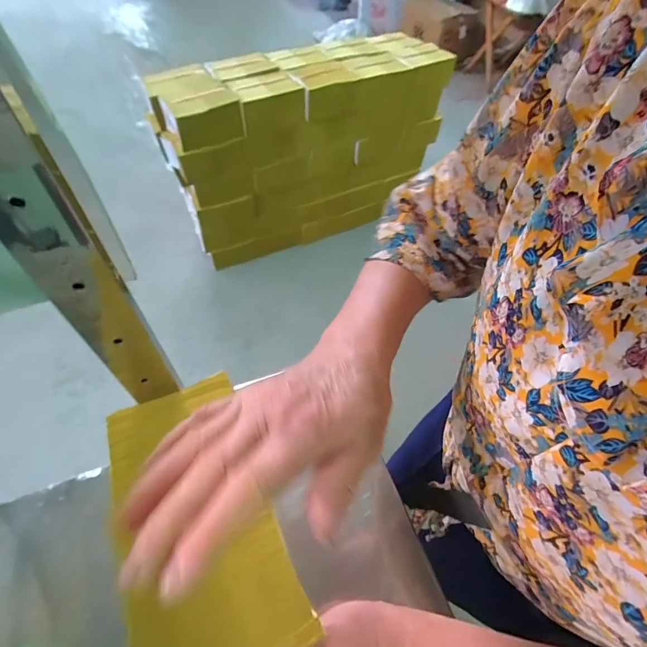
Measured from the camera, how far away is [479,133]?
280 mm

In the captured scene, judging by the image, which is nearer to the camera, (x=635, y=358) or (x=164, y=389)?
(x=635, y=358)

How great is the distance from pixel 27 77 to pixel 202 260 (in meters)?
1.440

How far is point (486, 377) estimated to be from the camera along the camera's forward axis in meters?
0.260

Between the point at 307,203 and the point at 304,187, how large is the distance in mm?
82

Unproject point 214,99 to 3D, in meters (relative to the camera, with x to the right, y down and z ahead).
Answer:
(-0.334, -0.686, 1.150)

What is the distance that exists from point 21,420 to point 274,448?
146.6 centimetres

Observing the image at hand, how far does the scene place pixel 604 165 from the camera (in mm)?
191

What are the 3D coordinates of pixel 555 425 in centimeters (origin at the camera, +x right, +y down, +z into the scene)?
(12.7, 5.6, 20.6)

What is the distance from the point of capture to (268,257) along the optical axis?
173.6 cm

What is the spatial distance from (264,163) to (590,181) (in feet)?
4.321

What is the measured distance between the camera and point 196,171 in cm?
124.4

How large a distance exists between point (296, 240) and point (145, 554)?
167.9 centimetres

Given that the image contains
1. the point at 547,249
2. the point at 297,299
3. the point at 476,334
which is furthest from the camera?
the point at 297,299

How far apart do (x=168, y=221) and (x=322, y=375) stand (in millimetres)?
1861

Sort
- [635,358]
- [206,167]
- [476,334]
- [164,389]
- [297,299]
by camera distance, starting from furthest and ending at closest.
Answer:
1. [297,299]
2. [206,167]
3. [164,389]
4. [476,334]
5. [635,358]

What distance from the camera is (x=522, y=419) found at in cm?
22.7

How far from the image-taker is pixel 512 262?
0.794 ft

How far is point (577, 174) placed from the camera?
201mm

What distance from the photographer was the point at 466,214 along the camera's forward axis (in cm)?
31.5

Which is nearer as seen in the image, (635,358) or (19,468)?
(635,358)

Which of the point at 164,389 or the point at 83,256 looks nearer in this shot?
the point at 83,256

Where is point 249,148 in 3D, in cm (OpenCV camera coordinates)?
(-25.6, -60.2, 128.9)
